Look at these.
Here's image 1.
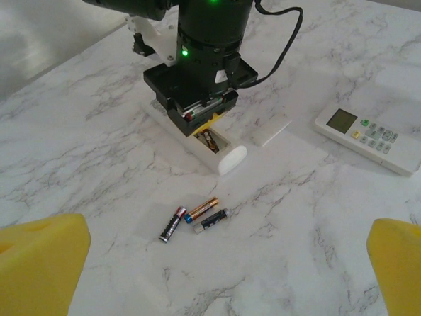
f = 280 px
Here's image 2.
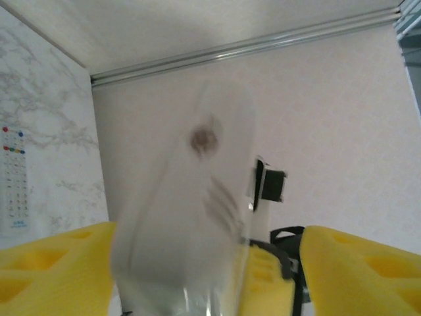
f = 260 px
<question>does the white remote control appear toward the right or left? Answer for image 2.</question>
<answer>Left</answer>
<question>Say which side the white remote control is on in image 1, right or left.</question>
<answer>Right</answer>
